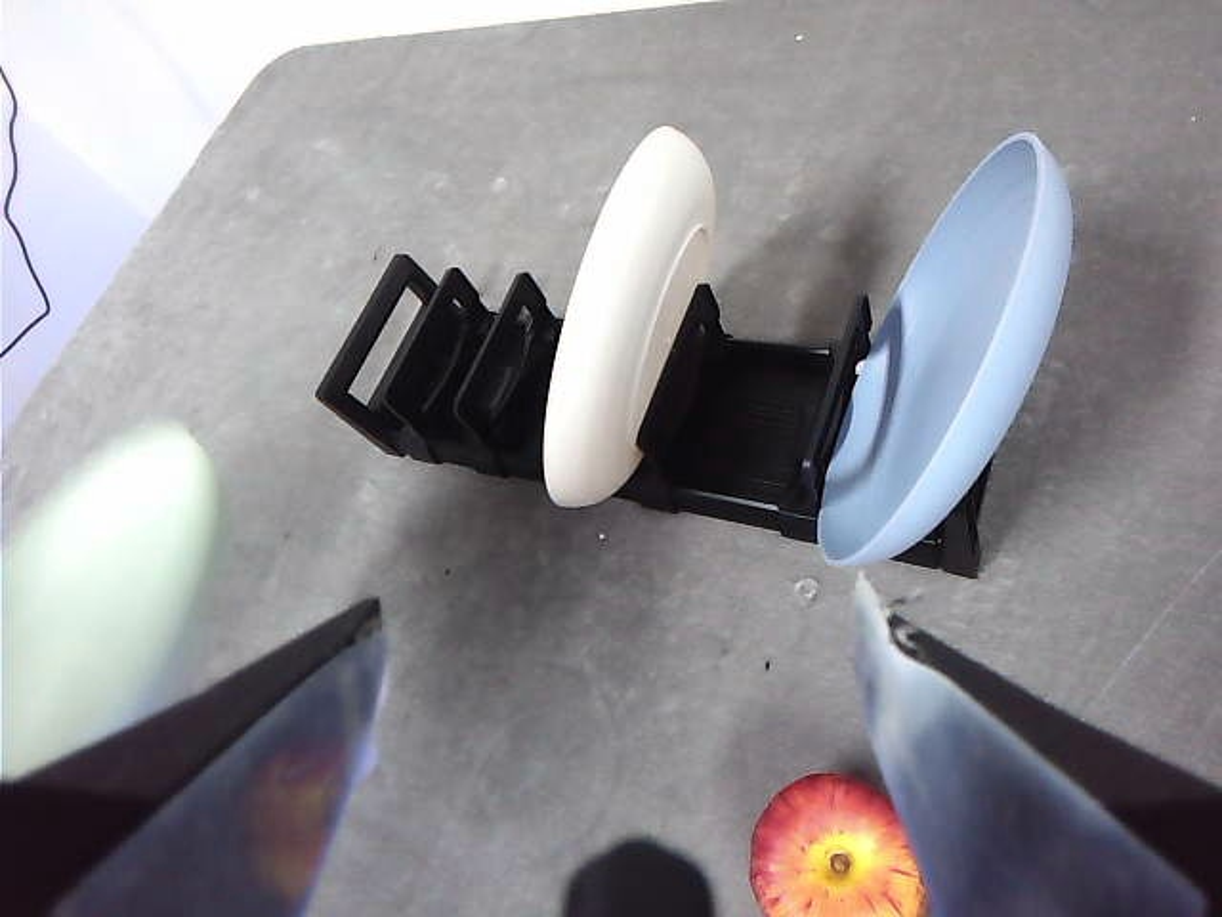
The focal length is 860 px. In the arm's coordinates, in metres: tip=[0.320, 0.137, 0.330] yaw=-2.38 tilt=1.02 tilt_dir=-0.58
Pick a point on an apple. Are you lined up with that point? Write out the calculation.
Apple: pixel (837, 868)
Where the gripper would land, going straight down: (843, 883)
Error right in the image ≈ -0.002 m
Error up in the image ≈ 0.005 m
Image right, in the arm's axes = (cos(yaw), sin(yaw)) = (cos(-2.38), sin(-2.38)) = (-0.724, -0.690)
Image up, in the arm's axes = (-sin(yaw), cos(yaw)) = (0.690, -0.724)
Move = error right × image right + error up × image up = -0.002 × (-0.724, -0.690) + 0.005 × (0.690, -0.724) = (0.005, -0.002) m
New position = tip + move = (0.320, 0.137) + (0.005, -0.002) = (0.325, 0.135) m
Length of the move = √(0.005² + (-0.002)²) = 0.005 m
Lined up (within 0.02 m)? 0.005 < 0.02, so yes
